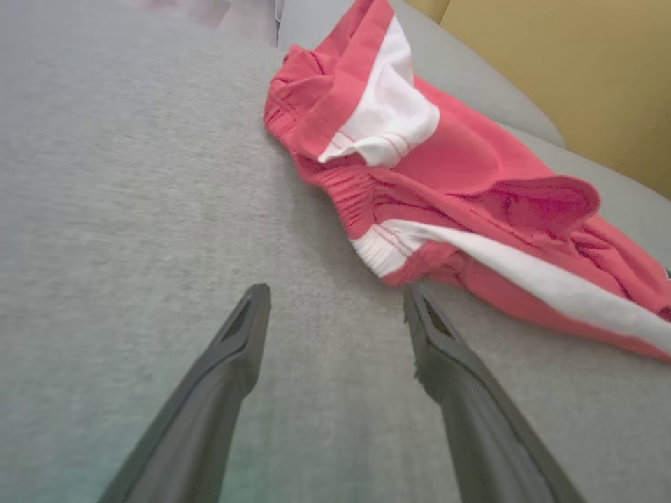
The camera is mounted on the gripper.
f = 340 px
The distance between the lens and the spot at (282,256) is 14 centimetres.
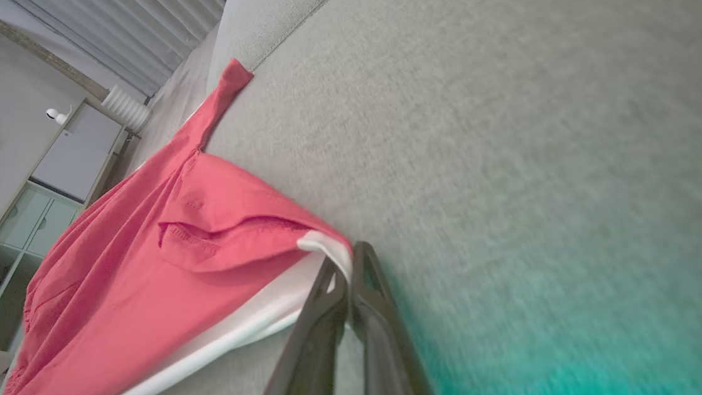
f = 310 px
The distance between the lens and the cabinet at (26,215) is 168 centimetres.
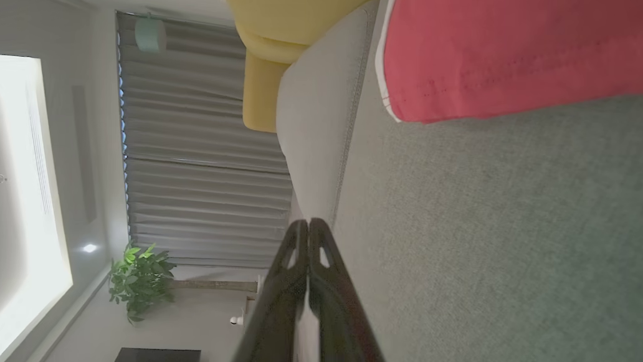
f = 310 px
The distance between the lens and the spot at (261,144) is 373 centimetres.
